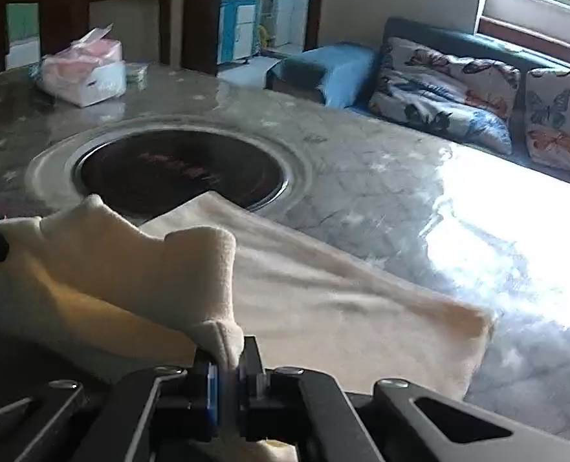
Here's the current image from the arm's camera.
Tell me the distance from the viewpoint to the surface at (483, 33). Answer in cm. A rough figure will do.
around 219 cm
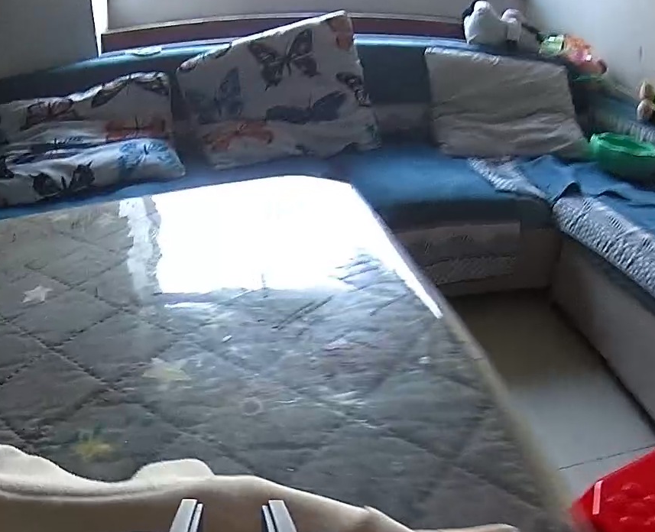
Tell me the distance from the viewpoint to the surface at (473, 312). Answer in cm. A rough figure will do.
around 165 cm
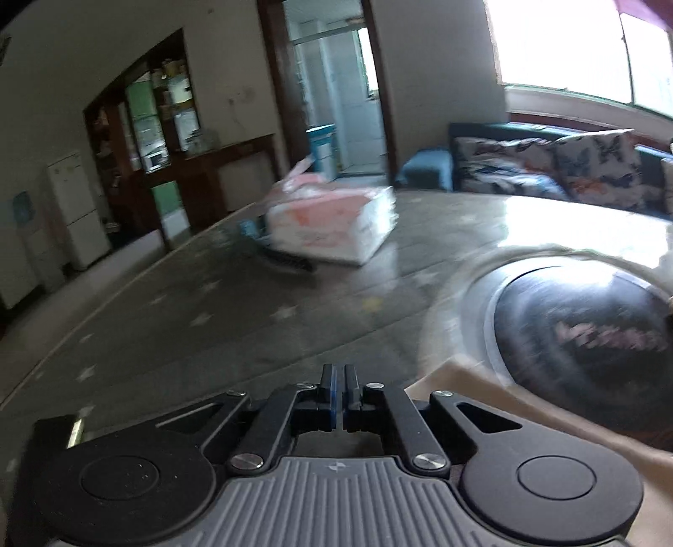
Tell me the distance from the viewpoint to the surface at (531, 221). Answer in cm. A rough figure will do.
around 36 cm
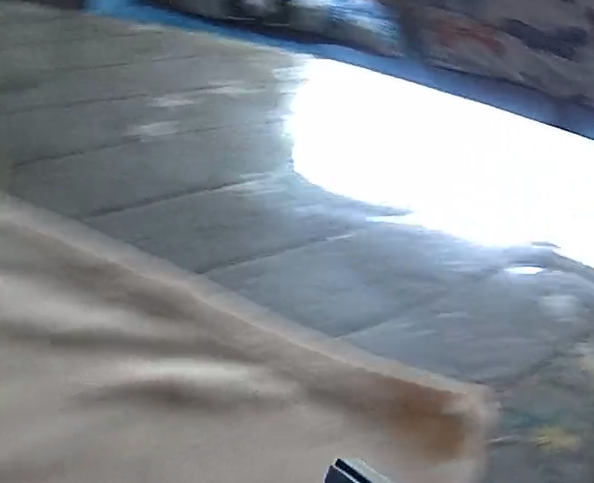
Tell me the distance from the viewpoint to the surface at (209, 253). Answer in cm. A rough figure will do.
around 29 cm
